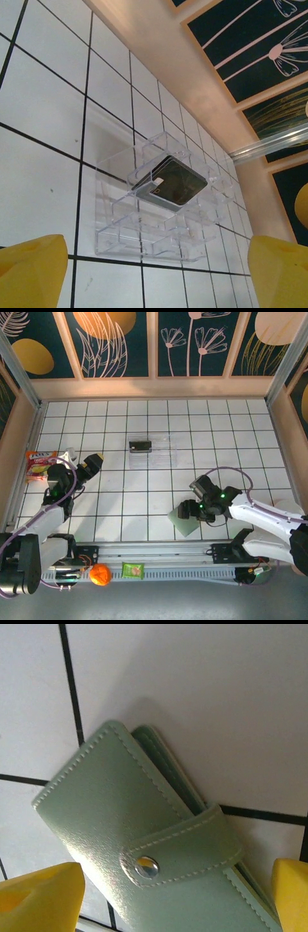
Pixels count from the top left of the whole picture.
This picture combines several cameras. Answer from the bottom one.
Any idea how far the card holder at (126, 829) is from pixel (293, 833)? A rough figure will do.
6 cm

Let me know the depth of the card holder at (126, 829). A rough figure will do.
10 cm

I'd like to know how much farther pixel (122, 911) is than pixel (75, 639) from where the camera is. A rough figure will do.
3 cm

Between pixel (31, 708) and pixel (293, 833), which is nearer the lens?
pixel (293, 833)

Let me check the distance from pixel (122, 911) to pixel (126, 775). A rough figure will do.
8 cm

